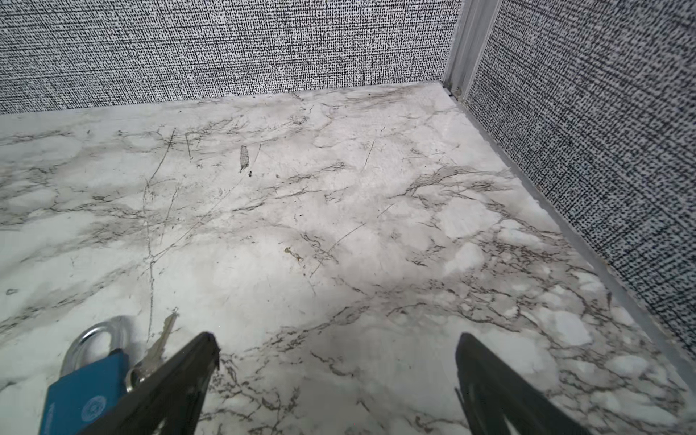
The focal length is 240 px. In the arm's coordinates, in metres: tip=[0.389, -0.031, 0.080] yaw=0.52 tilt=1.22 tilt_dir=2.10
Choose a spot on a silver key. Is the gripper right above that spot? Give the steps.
Silver key: pixel (160, 346)
Where the gripper would land: (338, 384)
Offset right in the image: about -0.118 m
Offset up in the image: about 0.020 m
Image right, in the arm's axes = (cos(yaw), sin(yaw)) = (cos(0.52), sin(0.52)) = (0.868, 0.497)
Image up, in the arm's axes = (-sin(yaw), cos(yaw)) = (-0.497, 0.868)
Move = offset right * image right + offset up * image up = -0.118 * (0.868, 0.497) + 0.020 * (-0.497, 0.868) = (-0.112, -0.041) m
Target = tip + move = (0.389, -0.031) + (-0.112, -0.041) = (0.277, -0.072) m
Length of the move = sqrt((-0.112)^2 + (-0.041)^2) = 0.119 m
Lined up (within 0.02 m)? 0.119 >= 0.02, so no
